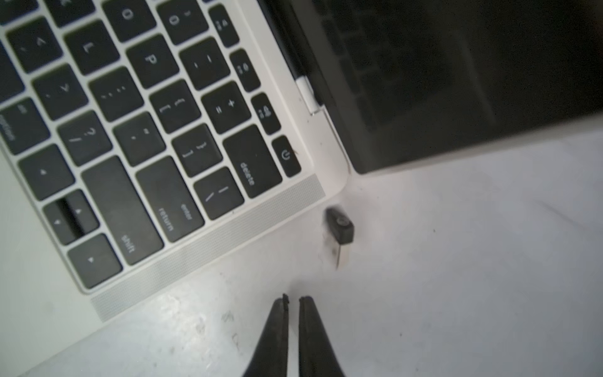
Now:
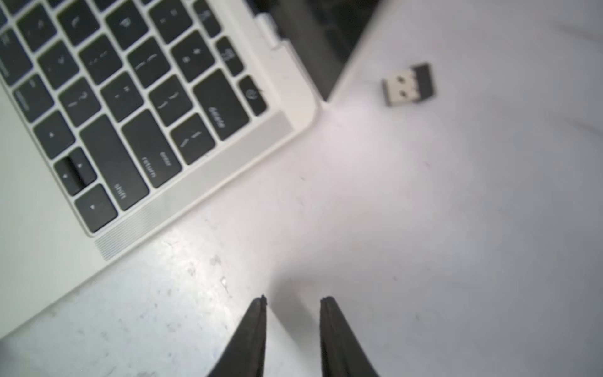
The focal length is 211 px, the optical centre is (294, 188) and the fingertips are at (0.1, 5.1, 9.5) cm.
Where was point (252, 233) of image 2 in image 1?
[270, 290]
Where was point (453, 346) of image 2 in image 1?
out of view
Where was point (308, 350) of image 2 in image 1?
out of view
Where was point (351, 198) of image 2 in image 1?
[369, 260]
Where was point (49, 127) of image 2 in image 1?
[41, 163]
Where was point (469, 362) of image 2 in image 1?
out of view
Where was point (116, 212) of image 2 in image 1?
[121, 267]
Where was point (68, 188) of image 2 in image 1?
[60, 236]
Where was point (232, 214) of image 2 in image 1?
[252, 271]
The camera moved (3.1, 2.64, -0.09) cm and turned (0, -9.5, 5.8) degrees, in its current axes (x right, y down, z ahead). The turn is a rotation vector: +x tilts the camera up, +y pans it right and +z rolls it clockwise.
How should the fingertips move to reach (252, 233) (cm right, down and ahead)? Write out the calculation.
Same point in image 1: (270, 290)
Lens distortion: small
Corrected for the turn = (270, 290) rotated by (0, 9.5, -5.8) degrees = (315, 290)
Shift in x = 315 - 252 = 63 px
Pixels from centre = 315 - 294 = 21 px
Depth = (focal length * move right - pixels from centre * move ahead) / shift = (211 * 3.1 - 21 * (-0.09)) / 63 = (654.1 - (-1.89)) / 63 = 655.99 / 63 = 10.4 cm
Right of the camera = (x - centre x) * depth / focal length = (252 - 294) * 10.4 / 211 = -2.1 cm
Down from the camera = (y - centre y) * depth / focal length = (233 - 188) * 10.4 / 211 = 2.2 cm
From the fingertips = (right, down, depth) - fingertips = (-2.1, 2.2, 10.4) - (0.1, 5.1, 9.5) = (-2.2, -2.9, 0.9) cm
If I closed now, would that point be between the fingertips? no
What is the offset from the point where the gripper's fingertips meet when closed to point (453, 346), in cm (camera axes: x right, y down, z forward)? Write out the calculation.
Same point in image 1: out of view, so can't triangulate
Depth ~ 10.1 cm
Right of the camera ~ 7.7 cm
Down from the camera ~ 7.0 cm
From the fingertips = (right, down, depth) - fingertips = (7.7, 7.0, 10.1) - (0.1, 5.1, 9.5) = (7.6, 1.9, 0.6) cm
If I closed now, would that point be between the fingertips? no
